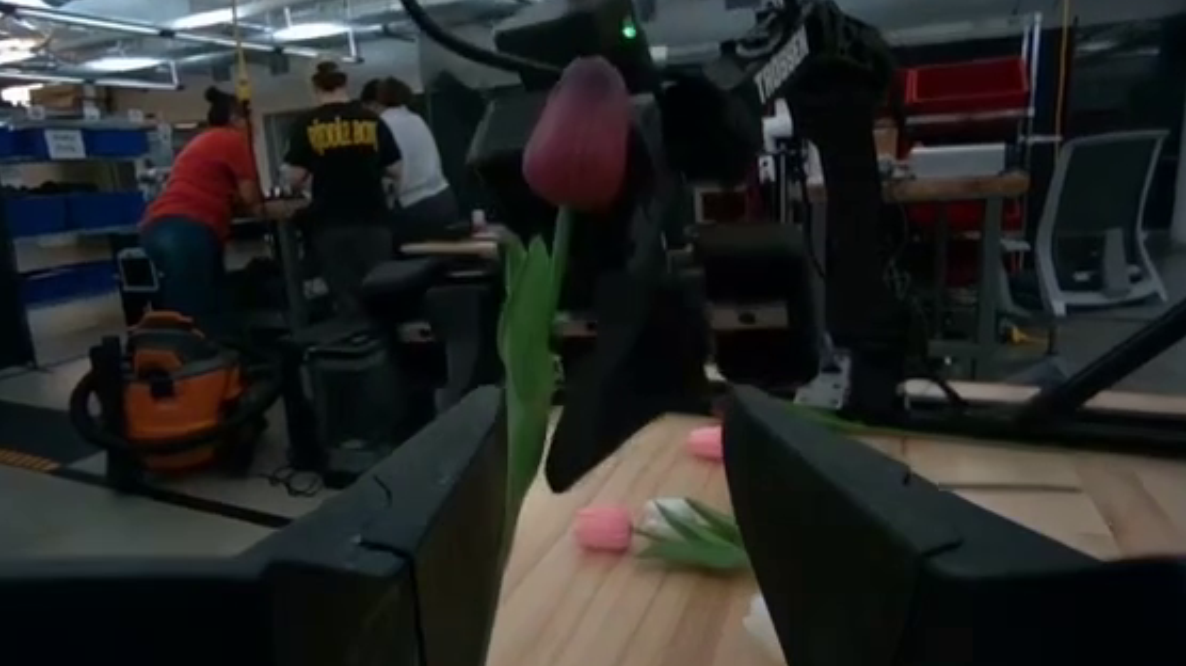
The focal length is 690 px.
In real life, the pink bud at (579, 137) is about 0.055 m long.
The range from the camera to the pink bud at (579, 137) is 0.238 m.
From the image, the width of the pink bud at (579, 137) is estimated at 0.033 m.
